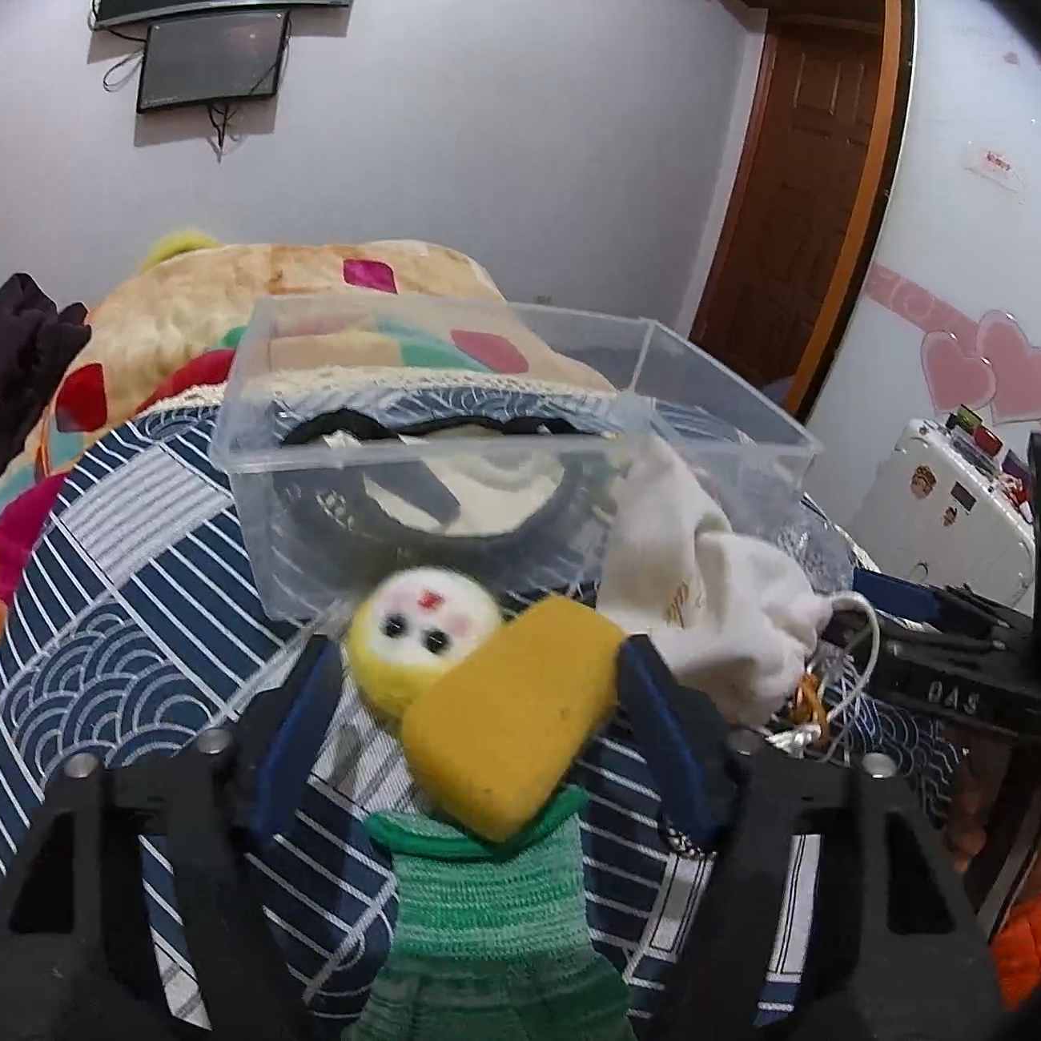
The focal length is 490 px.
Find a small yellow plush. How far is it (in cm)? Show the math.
Location: (424, 620)
Edge pixels: (355, 681), (470, 579)
Size in pixels = sqrt((470 - 355)^2 + (681 - 579)^2) = 154 px
Physical size ≈ 4.7 cm
Distance from the camera = focal length * physical size / size in pixels = 490 * 4.7 / 154 = 15.0 cm
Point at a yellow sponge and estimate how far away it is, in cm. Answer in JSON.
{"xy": [500, 728], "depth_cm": 10.5}
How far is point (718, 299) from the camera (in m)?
1.90
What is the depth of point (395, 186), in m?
1.25
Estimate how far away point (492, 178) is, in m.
1.35
